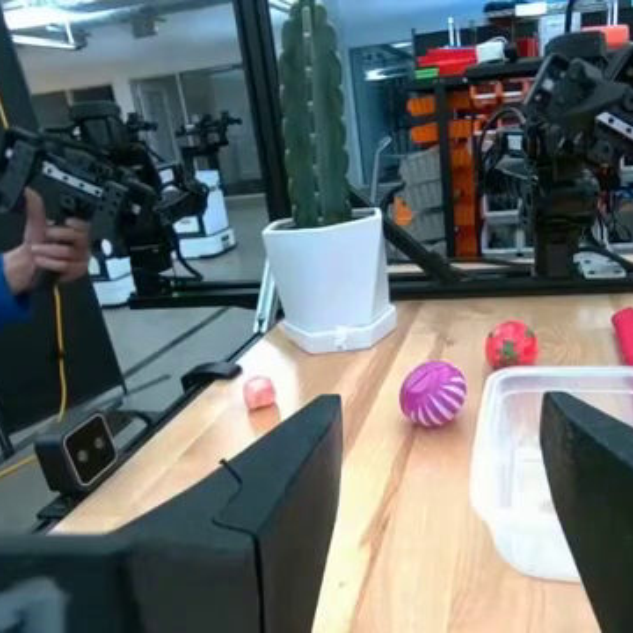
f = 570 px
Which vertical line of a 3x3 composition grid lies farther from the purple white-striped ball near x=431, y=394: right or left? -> left
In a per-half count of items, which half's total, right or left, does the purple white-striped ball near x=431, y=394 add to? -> right
